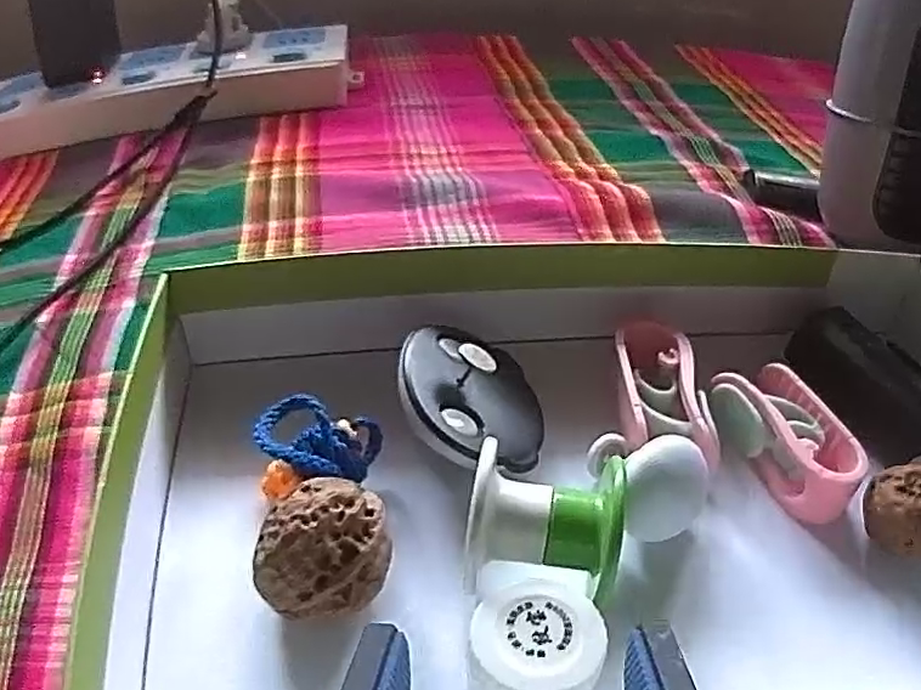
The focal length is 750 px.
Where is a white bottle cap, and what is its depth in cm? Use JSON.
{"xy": [538, 639], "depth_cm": 14.1}
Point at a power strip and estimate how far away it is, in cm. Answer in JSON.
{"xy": [288, 69], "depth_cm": 32.6}
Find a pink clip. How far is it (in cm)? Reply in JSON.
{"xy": [815, 475], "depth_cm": 17.7}
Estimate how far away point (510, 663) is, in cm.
13.7
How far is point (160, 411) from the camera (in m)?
0.176
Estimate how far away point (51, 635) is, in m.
0.149
